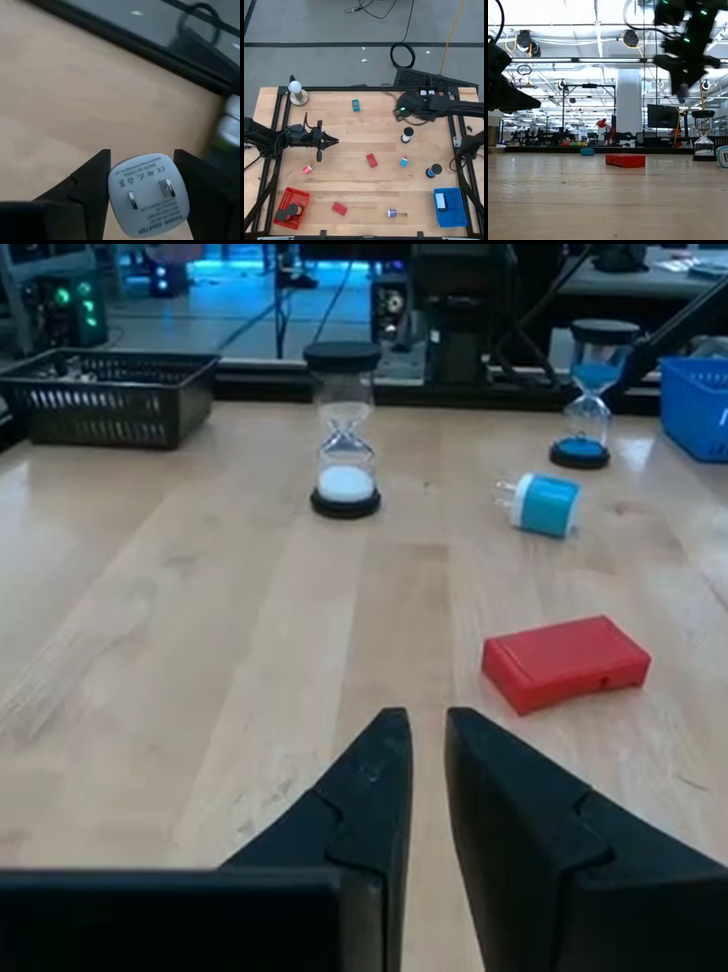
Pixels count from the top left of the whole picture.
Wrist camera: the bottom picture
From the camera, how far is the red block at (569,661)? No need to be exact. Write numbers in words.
twenty-seven centimetres
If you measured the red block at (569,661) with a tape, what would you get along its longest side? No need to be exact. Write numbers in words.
seven centimetres
